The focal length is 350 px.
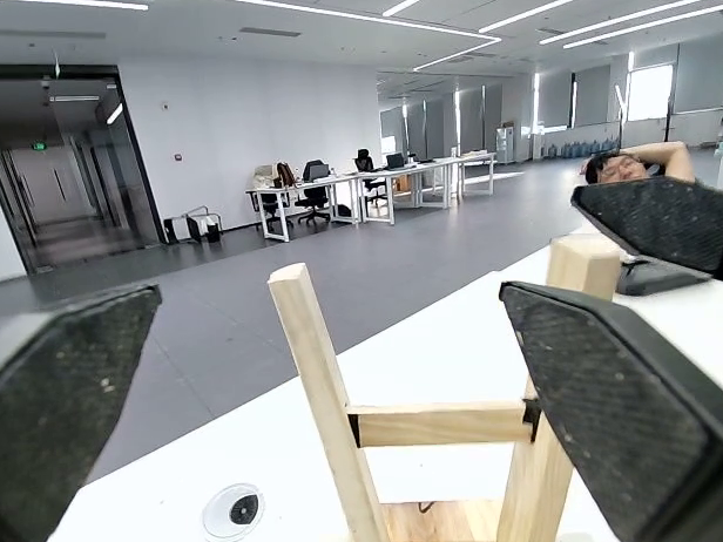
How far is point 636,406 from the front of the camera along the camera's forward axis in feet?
0.18

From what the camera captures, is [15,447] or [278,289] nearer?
[15,447]

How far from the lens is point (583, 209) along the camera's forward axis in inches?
5.64

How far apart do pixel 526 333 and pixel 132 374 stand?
0.09m

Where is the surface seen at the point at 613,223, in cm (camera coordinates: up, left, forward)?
(1.8, -9.8, 14.1)

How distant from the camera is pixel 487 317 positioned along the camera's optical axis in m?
0.68

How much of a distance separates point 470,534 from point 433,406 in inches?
6.04

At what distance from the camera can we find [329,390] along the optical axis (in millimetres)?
182

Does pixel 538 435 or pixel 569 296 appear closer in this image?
pixel 569 296

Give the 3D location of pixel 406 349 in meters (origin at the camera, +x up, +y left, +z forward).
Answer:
(-0.132, -0.076, 0.594)

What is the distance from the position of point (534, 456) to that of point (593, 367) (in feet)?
0.52

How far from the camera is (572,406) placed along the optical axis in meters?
0.07

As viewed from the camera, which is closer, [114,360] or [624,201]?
[114,360]

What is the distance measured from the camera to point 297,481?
0.35m

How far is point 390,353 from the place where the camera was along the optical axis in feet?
1.92

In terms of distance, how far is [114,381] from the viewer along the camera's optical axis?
7.5 cm

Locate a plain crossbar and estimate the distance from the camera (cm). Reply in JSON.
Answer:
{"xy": [439, 424], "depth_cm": 19.3}
